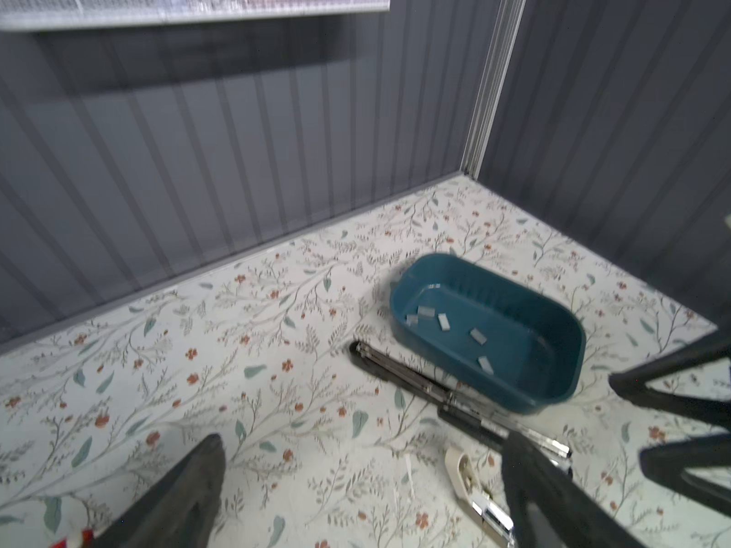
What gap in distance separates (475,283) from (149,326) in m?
0.517

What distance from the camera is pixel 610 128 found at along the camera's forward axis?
577mm

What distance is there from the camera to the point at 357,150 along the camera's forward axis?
0.643m

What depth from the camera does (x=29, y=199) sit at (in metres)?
0.398

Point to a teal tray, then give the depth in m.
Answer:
[516,404], 0.366 m

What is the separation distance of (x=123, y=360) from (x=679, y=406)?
59.3 centimetres

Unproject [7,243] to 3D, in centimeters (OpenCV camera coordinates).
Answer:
(-48.4, -3.9, 41.1)

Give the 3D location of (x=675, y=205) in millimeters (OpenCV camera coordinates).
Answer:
(536, -111, 537)

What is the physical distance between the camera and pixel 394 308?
0.439 meters

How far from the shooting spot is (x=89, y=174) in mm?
419

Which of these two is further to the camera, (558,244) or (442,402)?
(558,244)

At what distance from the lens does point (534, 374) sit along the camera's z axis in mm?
432

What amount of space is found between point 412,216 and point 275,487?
0.525m

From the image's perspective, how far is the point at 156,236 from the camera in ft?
1.689

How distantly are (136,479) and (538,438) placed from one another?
1.504 ft

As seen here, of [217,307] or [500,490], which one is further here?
[217,307]

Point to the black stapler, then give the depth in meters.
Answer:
(398,375), 0.401 meters

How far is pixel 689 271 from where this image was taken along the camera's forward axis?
1.821 ft

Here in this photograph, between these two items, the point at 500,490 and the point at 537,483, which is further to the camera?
the point at 500,490
